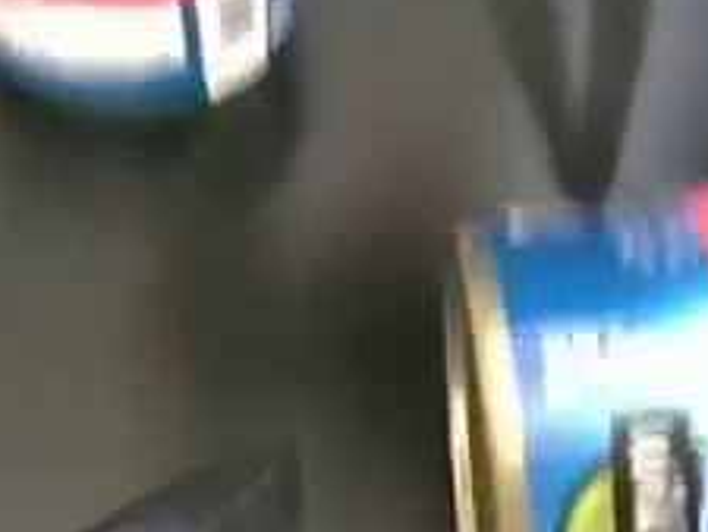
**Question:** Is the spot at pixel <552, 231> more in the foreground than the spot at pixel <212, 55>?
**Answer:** yes

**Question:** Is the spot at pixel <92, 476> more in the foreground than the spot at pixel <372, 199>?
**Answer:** yes

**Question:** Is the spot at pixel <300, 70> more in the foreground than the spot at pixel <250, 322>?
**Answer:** no

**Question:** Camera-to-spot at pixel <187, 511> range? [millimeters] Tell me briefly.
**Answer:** It's 85 millimetres away.

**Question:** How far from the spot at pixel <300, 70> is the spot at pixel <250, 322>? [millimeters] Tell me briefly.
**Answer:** Just about 79 millimetres.

